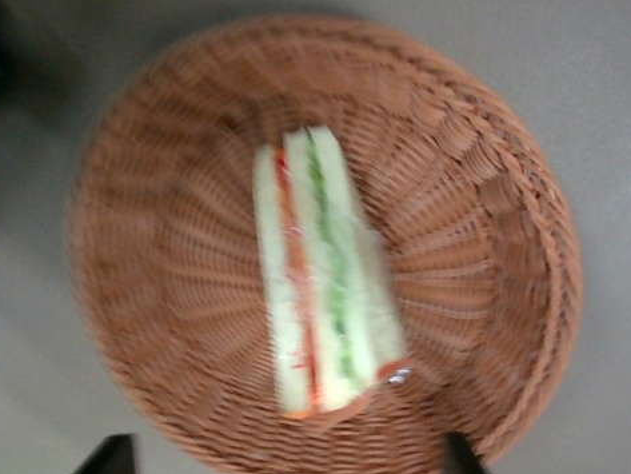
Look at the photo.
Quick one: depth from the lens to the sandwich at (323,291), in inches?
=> 10.0 inches
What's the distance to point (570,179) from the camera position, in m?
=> 0.289 metres
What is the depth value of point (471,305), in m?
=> 0.309 metres
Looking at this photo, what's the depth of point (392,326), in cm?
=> 25.8 centimetres
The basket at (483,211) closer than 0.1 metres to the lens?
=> no
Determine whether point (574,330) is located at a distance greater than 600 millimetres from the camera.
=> no
